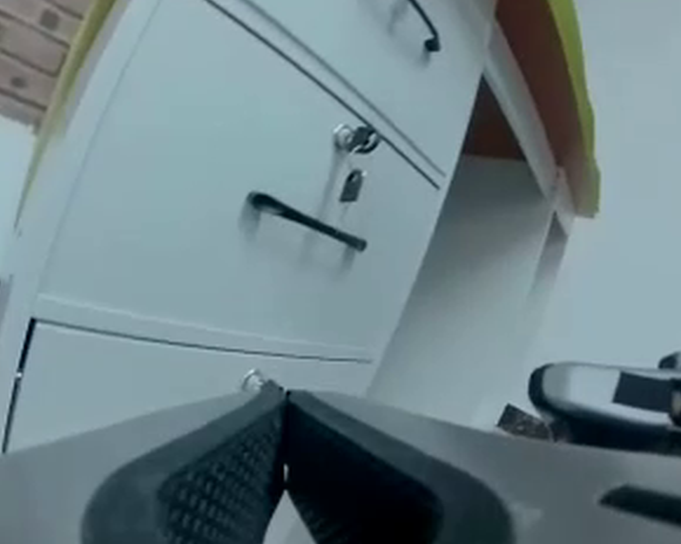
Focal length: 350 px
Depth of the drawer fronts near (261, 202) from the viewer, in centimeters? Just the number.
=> 20.0
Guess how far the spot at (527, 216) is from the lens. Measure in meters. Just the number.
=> 0.784
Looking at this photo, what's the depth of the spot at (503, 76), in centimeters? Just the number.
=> 44.6
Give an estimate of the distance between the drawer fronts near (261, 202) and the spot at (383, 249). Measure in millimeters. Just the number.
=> 150
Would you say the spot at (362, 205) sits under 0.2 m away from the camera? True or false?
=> false
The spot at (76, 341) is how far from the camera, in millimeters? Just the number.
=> 155
